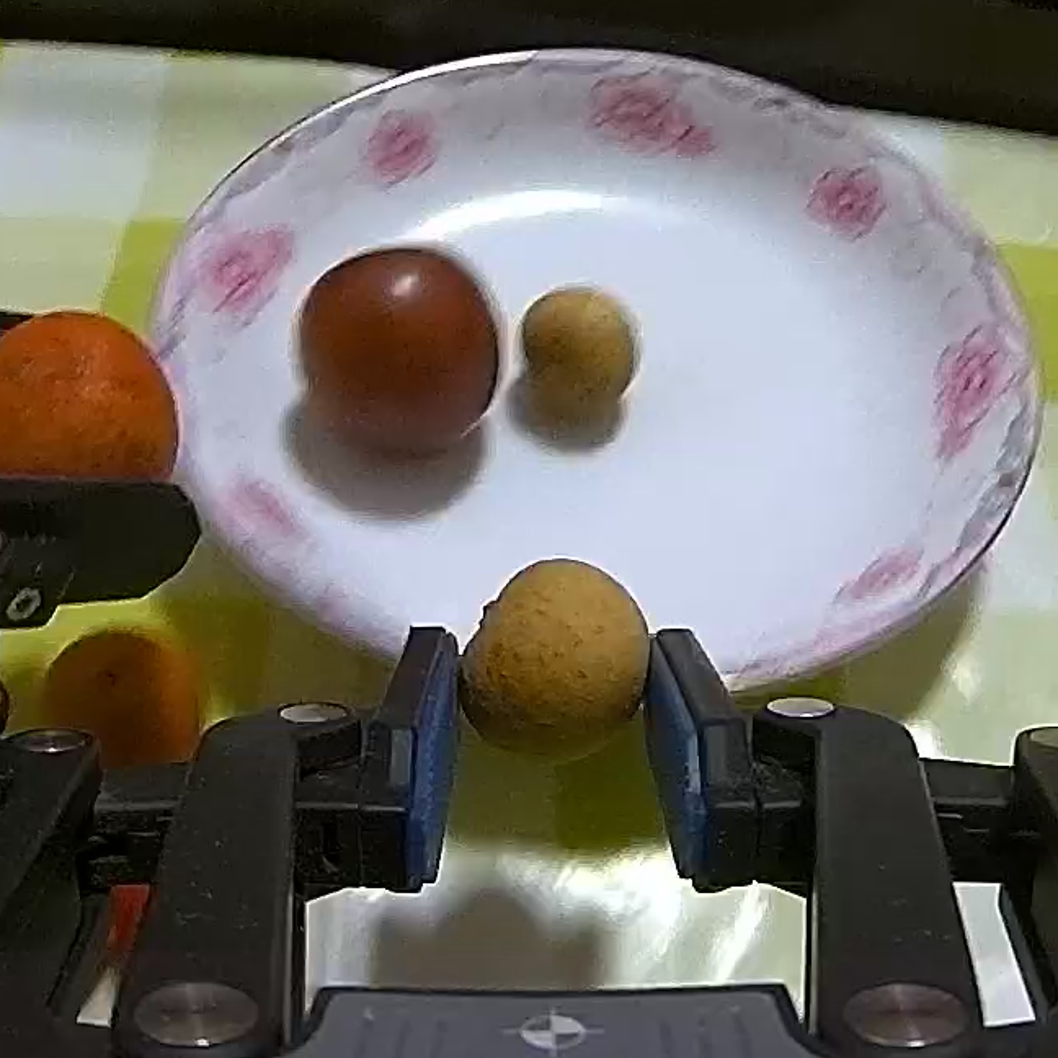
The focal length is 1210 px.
**Camera's view: is rightward or leftward the way to push the orange round fruit seen at (x=66, y=389) so it ends up touching the small tan round fruit seen at (x=555, y=662)?**
rightward

**To stop the dark red round fruit seen at (x=392, y=330) from being pushed sideways into the small tan round fruit seen at (x=555, y=662), which side of the dark red round fruit seen at (x=392, y=330) should a stopper go on, left or right, as the camera sees it?**
right

**If the small tan round fruit seen at (x=555, y=662) and the dark red round fruit seen at (x=392, y=330) were towed in a line straight toward the camera, would the dark red round fruit seen at (x=392, y=330) be in front?**
no

**Tap the orange round fruit seen at (x=66, y=389) on its left side, camera view. Does the orange round fruit seen at (x=66, y=389) end up closer or farther, relative to the dark red round fruit seen at (x=392, y=330)?**
closer

